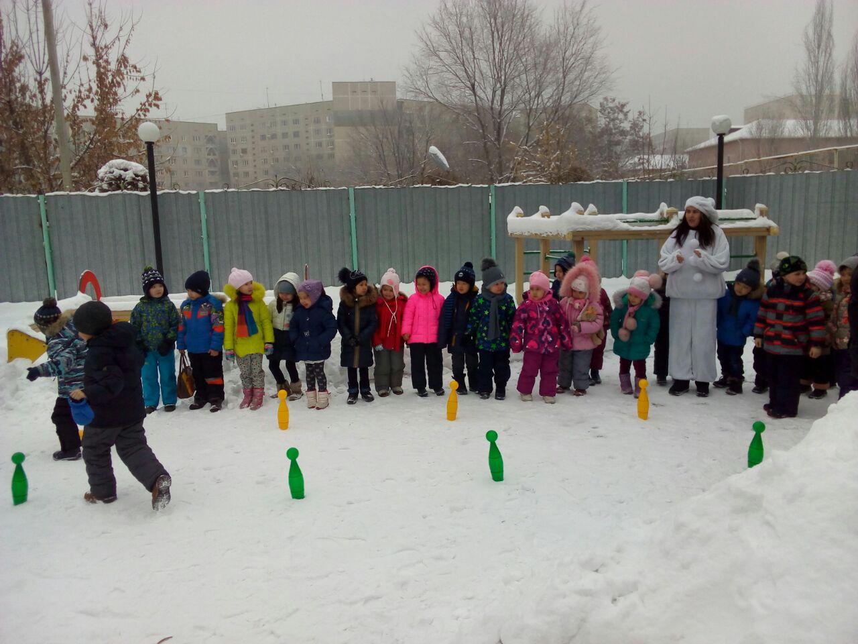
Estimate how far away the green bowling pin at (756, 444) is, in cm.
530.5
